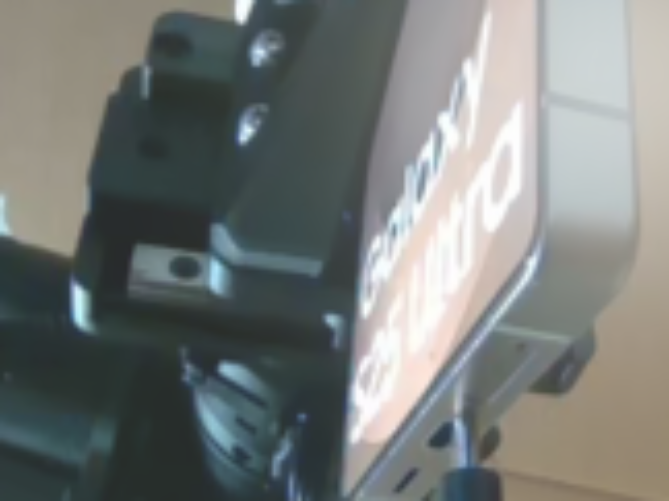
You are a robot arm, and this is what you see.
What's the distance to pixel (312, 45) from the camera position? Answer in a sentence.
Pixel (312, 45) sits 168 mm from the camera.
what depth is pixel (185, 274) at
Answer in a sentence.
The estimated depth of pixel (185, 274) from the camera is 202 mm.
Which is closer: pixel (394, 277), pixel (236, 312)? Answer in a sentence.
Checking pixel (394, 277) against pixel (236, 312), the one with less depth is pixel (394, 277).
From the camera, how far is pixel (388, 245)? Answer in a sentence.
The distance between the lens and pixel (388, 245) is 138 mm.
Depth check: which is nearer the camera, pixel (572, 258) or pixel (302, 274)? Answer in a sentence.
Checking pixel (572, 258) against pixel (302, 274), the one with less depth is pixel (572, 258).
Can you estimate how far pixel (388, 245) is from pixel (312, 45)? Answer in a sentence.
The Euclidean distance from pixel (312, 45) to pixel (388, 245) measures 45 mm.
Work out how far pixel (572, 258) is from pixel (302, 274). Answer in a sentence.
The estimated distance from pixel (302, 274) to pixel (572, 258) is 106 mm.
